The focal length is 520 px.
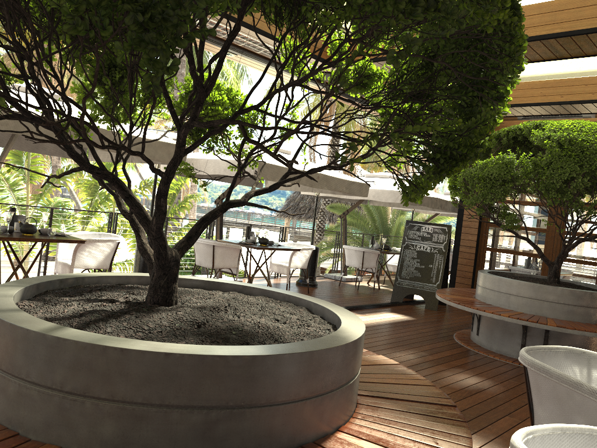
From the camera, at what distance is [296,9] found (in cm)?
268

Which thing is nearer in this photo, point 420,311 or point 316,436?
point 316,436

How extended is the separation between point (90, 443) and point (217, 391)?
0.40 m

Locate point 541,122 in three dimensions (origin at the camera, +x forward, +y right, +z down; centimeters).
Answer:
(560, 263, -100)

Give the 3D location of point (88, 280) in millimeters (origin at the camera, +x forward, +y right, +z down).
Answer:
(2718, -1102, 348)

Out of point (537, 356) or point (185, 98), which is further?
point (185, 98)

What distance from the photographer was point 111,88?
306cm

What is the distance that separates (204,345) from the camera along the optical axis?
181cm

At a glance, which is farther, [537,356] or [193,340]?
[537,356]

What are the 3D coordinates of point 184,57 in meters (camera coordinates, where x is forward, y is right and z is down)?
(15.17, -3.35, -4.60)

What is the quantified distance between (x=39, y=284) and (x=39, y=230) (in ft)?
11.7

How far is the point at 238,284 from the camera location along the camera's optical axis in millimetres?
3040

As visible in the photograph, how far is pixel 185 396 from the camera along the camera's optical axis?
157cm

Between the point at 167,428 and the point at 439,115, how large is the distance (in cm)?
171

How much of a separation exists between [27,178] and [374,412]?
12.0 metres

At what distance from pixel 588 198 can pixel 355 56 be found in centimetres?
863

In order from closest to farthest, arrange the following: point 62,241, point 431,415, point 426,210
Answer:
1. point 431,415
2. point 62,241
3. point 426,210

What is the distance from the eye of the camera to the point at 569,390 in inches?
86.0

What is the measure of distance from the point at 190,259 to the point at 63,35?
1177 cm

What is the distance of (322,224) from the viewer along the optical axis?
694 inches

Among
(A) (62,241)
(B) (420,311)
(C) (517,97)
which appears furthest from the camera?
(B) (420,311)

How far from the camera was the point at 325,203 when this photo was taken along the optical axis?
17597 millimetres

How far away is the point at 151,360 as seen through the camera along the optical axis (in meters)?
1.55
